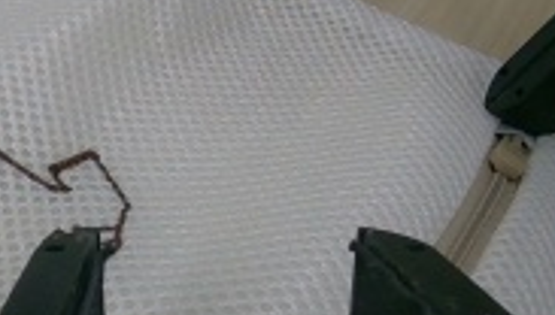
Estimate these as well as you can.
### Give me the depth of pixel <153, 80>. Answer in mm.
207 millimeters

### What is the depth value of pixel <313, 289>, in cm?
17.2 centimeters

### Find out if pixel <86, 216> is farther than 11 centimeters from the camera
yes

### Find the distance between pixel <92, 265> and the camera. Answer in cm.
8.8 centimeters

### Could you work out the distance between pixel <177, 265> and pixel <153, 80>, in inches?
2.6 inches

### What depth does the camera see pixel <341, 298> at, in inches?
6.8 inches

